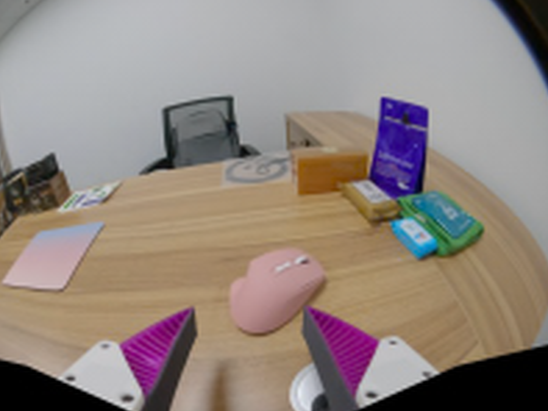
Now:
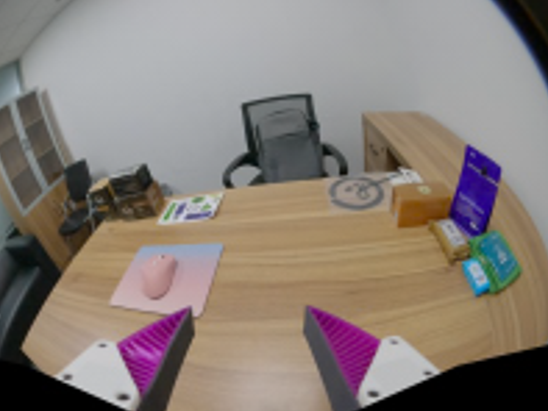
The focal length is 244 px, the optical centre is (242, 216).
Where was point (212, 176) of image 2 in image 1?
hidden
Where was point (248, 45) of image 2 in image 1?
[178, 52]
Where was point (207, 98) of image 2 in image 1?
[134, 105]
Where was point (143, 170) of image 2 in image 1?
[50, 159]
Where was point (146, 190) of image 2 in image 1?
[51, 178]
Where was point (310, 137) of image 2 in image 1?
[227, 137]
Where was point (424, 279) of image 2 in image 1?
[333, 242]
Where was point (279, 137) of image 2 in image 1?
[196, 137]
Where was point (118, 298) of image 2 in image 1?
[9, 277]
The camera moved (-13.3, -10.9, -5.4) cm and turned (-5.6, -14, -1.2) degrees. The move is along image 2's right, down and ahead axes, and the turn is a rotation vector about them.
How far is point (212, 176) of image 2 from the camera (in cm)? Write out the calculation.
Same point in image 1: hidden, so can't triangulate
Depth ≈ 206.4 cm
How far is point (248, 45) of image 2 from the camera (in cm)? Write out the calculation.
Same point in image 1: (178, 52)
Lens distortion: too large to triangulate
Depth ≈ 138.2 cm
